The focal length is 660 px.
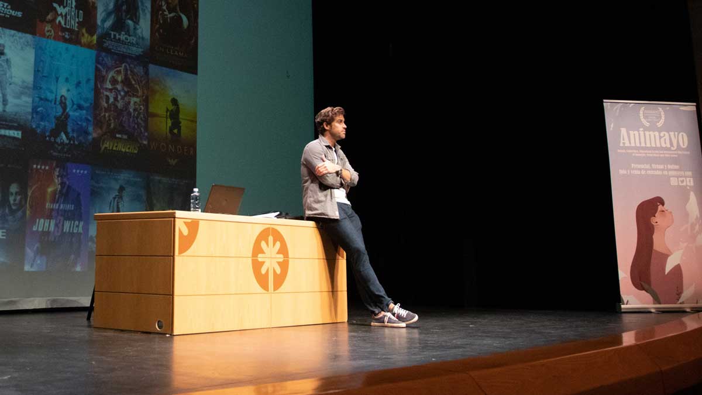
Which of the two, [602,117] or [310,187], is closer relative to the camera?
[310,187]

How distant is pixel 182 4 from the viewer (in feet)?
22.1

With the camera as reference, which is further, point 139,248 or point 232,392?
point 139,248

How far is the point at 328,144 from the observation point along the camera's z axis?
14.4ft

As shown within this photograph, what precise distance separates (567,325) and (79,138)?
4375 mm

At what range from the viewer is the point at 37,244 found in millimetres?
5539

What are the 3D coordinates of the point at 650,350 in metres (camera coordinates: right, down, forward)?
(0.88, 0.45, 1.93)

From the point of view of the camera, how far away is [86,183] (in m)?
5.90

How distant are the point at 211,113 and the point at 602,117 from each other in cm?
386

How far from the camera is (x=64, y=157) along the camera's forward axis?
5.75 m

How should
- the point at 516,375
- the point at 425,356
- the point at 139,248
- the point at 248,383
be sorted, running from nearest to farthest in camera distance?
the point at 516,375
the point at 248,383
the point at 425,356
the point at 139,248

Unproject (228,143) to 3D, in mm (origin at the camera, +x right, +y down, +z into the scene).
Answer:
(-1319, -579, 7055)

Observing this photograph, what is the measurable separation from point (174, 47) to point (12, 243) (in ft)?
8.20

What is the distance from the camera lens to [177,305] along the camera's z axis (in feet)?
11.8

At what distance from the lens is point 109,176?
239 inches

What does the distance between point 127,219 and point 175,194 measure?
2.76m

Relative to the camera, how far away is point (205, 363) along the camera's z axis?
7.86ft

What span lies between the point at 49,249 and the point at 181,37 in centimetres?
251

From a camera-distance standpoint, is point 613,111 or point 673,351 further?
point 613,111

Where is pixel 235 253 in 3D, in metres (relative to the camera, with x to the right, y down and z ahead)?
(-0.69, 0.33, 3.93)

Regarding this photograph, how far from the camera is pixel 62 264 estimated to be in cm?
573

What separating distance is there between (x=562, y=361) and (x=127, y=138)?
5.38 meters

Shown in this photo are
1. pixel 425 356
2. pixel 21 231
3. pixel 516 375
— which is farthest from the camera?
pixel 21 231
